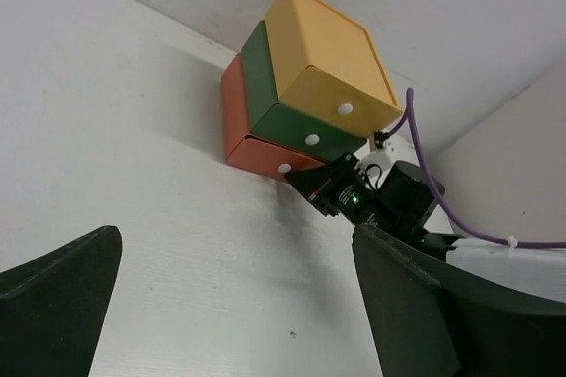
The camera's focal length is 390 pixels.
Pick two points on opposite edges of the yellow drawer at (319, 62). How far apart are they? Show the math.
Actual size: about 24.0 cm
Endpoints: (267, 30), (400, 112)
Size in the image = sqrt((400 - 267)^2 + (112 - 30)^2) = 156 px
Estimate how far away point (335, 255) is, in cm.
65.0
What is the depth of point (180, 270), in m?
0.481
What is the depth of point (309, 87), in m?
0.506
